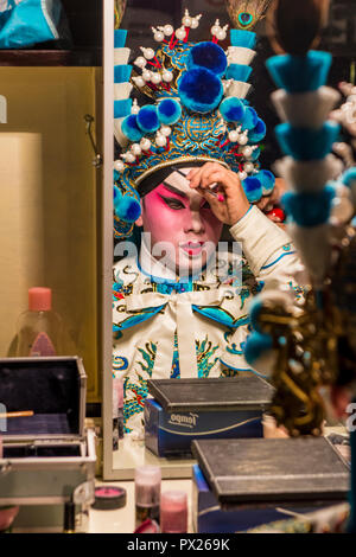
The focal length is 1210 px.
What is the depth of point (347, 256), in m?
1.303
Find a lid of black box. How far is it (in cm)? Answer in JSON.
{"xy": [272, 469], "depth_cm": 168.6}
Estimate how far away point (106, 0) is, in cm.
193.8
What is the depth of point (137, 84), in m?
2.058
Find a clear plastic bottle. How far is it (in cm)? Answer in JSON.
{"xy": [39, 326], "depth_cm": 229.7}
